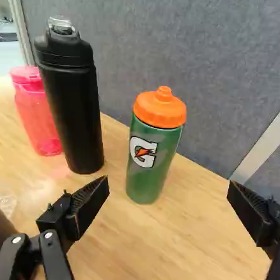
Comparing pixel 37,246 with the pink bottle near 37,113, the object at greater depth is the pink bottle near 37,113.
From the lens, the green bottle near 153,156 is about 21 centimetres away.
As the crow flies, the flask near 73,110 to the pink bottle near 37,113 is 10 centimetres.
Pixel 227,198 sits 16 centimetres from the camera.
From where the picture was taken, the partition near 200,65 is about 32 centimetres away.
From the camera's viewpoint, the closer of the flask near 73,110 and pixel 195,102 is the flask near 73,110.
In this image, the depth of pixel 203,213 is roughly 29 centimetres.
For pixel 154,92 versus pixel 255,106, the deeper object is pixel 255,106.
